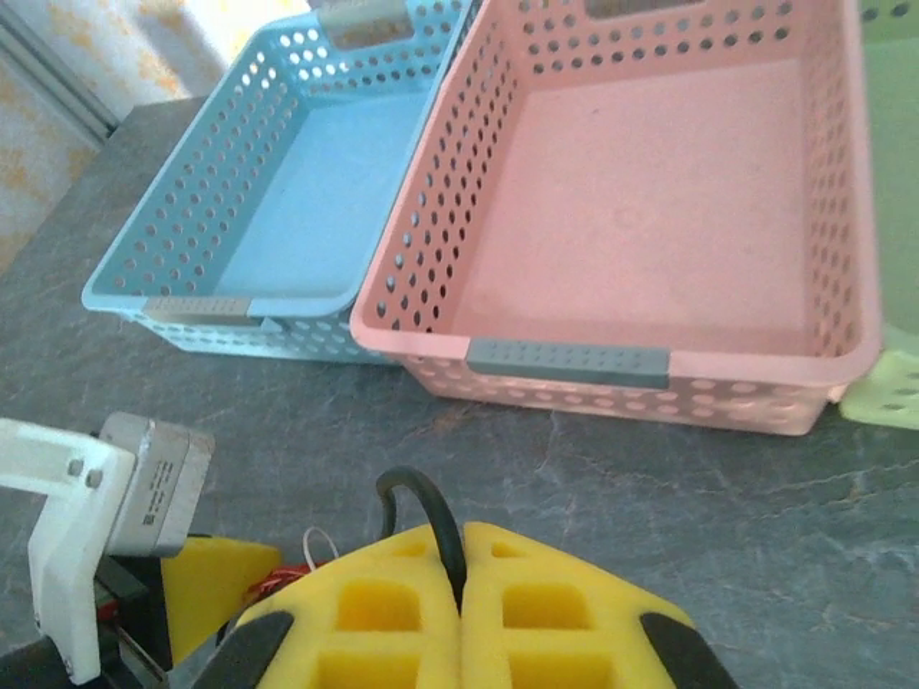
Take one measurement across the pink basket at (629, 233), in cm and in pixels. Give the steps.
True size ~ 20.9 cm
Edges: (391, 217), (872, 217)
Size in the image = 872 - 391 = 481 px
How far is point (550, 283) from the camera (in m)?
0.338
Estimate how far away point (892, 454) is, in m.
0.238
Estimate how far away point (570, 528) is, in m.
0.265
